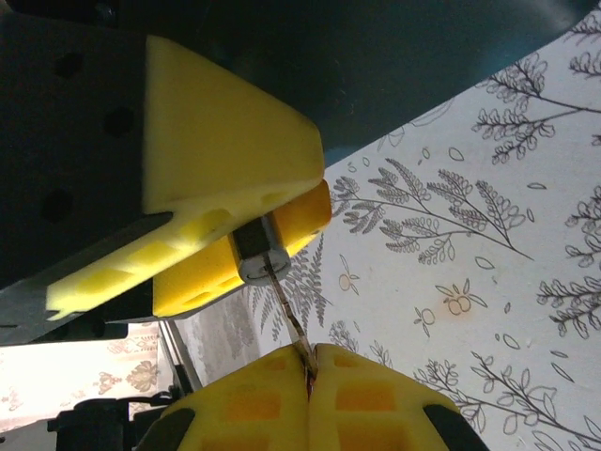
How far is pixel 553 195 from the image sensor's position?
9.6 cm

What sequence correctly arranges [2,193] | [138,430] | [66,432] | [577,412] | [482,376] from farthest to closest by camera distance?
[138,430] → [66,432] → [482,376] → [577,412] → [2,193]

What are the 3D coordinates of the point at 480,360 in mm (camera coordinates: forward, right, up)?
(114, 55, -42)

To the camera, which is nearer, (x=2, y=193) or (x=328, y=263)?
(x=2, y=193)

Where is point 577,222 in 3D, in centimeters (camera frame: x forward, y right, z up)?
(9.1, 6.9, 0.1)

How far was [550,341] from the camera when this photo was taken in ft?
0.315

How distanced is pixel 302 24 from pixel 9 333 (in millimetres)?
83

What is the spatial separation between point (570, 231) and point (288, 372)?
3.09 inches

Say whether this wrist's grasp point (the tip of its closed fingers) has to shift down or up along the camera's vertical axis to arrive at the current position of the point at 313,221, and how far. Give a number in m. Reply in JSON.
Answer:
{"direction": "up", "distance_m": 0.037}

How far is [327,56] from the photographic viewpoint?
77 millimetres

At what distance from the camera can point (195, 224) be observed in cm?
6.8

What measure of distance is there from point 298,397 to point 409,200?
0.312ft

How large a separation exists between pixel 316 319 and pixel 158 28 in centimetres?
15.8

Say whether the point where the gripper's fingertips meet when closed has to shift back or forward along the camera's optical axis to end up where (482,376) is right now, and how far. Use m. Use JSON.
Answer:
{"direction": "forward", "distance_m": 0.020}

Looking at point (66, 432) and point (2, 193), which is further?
point (66, 432)

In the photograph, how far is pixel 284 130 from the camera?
77mm

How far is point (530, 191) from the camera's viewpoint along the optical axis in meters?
0.101

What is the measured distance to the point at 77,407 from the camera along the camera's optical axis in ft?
1.303

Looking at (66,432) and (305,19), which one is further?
(66,432)

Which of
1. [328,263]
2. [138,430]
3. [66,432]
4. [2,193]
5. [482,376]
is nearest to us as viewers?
[2,193]

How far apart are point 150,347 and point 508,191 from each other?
763 millimetres

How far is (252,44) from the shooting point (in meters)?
0.078

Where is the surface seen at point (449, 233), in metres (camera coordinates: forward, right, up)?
(0.125, 0.050, -0.003)

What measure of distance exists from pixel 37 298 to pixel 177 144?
0.121ft

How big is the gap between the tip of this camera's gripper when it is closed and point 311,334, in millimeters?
115

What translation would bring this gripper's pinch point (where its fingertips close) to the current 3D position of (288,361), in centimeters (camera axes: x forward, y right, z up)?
(-1.1, -0.4, 0.5)

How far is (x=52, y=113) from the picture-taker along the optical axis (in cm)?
6.5
